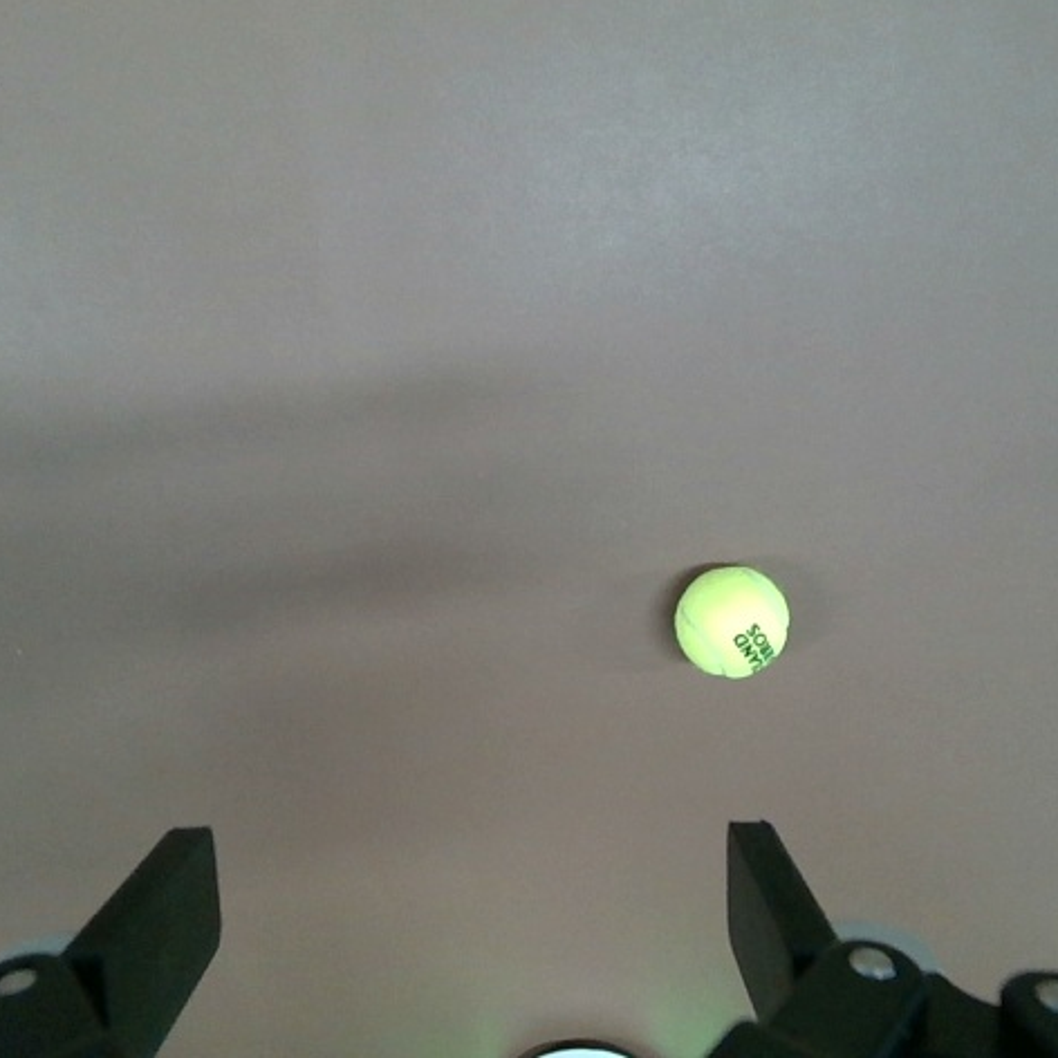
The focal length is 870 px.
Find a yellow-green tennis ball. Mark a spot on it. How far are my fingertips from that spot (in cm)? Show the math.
Where the fingertips would meet: at (472, 839), depth ~ 16.4 cm
Yellow-green tennis ball: at (731, 619), depth ~ 51.4 cm
Ahead = object depth - fingertip depth = 51.4 - 16.4 = 35.0 cm
Right of the fingertips ~ 13.0 cm
Down from the fingertips ~ -0.3 cm
Straight-line distance = sqrt(ahead**2 + right**2 + down**2) = sqrt(35.0**2 + 13.0**2 + (-0.3)**2) = 37.3 cm
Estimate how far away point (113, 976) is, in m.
0.114
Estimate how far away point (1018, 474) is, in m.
0.544
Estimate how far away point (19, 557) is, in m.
0.558
